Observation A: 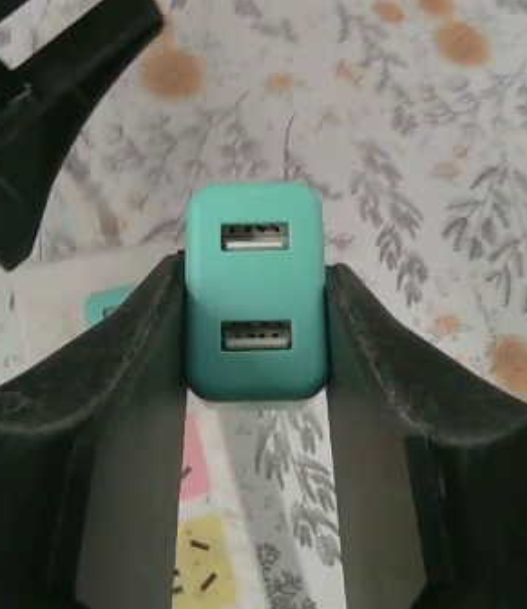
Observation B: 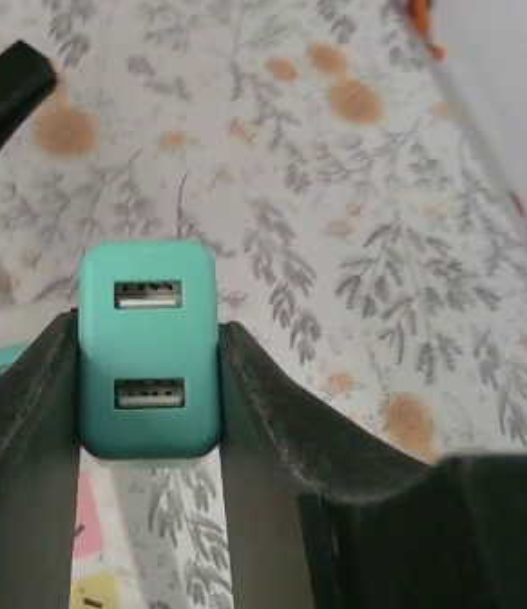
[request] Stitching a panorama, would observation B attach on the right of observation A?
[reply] Yes.
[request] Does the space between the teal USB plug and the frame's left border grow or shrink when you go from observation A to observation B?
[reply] Shrink.
